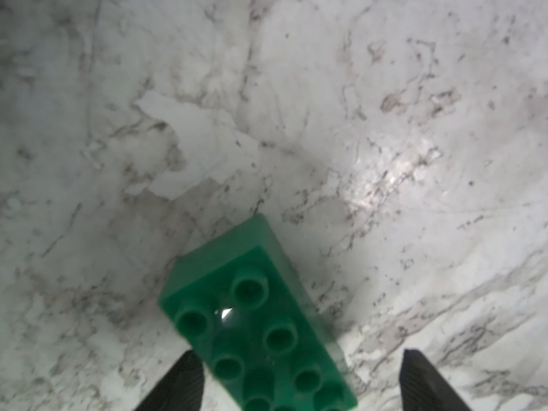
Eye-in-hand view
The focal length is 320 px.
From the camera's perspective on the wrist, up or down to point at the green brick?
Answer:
up
